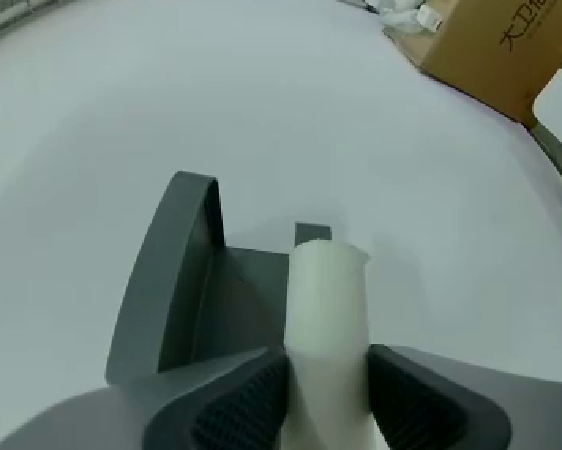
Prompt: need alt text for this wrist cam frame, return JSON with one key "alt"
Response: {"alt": "Gripper with dark textured fingertips holding a pale cylinder near a dark grey holder, with a brown cardboard box in the background"}

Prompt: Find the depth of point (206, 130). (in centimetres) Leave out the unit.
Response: 29.4

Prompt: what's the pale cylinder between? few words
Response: the two dark gripper fingertips

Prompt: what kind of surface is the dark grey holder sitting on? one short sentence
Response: It's sitting on a plain, smooth white surface that looks like a tabletop.

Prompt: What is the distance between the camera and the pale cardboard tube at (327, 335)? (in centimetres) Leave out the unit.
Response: 9.6

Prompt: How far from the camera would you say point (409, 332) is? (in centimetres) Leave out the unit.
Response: 17.6

